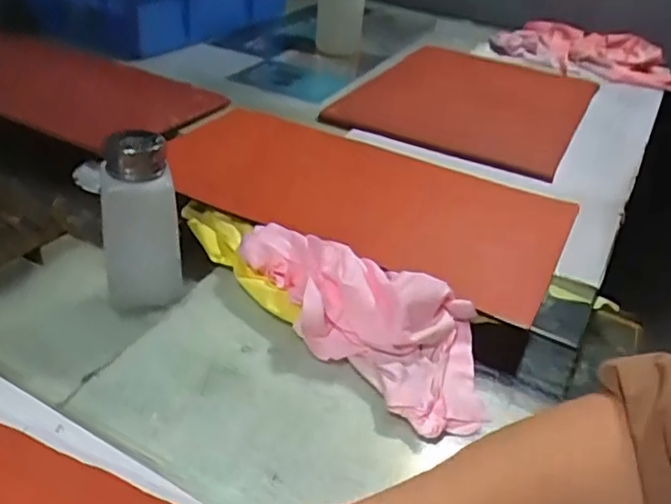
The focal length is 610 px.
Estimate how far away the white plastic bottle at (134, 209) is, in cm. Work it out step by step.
Endpoints: (116, 132), (149, 308)
Real size ≈ 12.9 cm
Size in the image = sqrt((149 - 116)^2 + (308 - 132)^2) = 179 px
Depth = focal length * real size / size in the image = 610 * 12.9 / 179 = 44.0 cm
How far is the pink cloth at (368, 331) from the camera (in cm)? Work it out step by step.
Endpoints: (243, 236), (485, 418)
Real size ≈ 22.6 cm
Size in the image = sqrt((485 - 243)^2 + (418 - 236)^2) = 303 px
Depth = focal length * real size / size in the image = 610 * 22.6 / 303 = 45.5 cm
